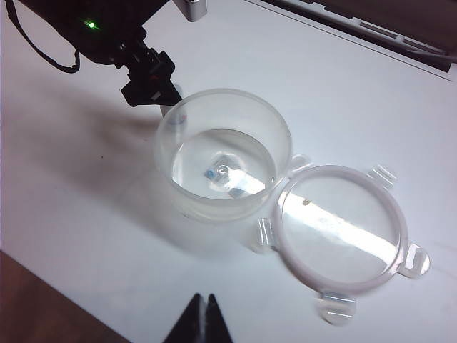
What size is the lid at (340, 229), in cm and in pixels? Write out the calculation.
Physical span ≈ 15.8 cm
Edges: (274, 229), (405, 229)
Apparent span = 405 − 274 = 131 px
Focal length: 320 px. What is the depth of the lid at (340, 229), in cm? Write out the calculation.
Distance from the camera = focal length × physical span / apparent span = 320 × 15.8 / 131 = 38.6 cm
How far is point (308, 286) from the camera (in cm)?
36.4
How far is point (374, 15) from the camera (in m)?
0.592
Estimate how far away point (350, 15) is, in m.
0.591
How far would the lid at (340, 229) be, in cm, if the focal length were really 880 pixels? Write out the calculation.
Distance from the camera = focal length × physical span / apparent span = 880 × 15.8 / 131 = 106.1 cm
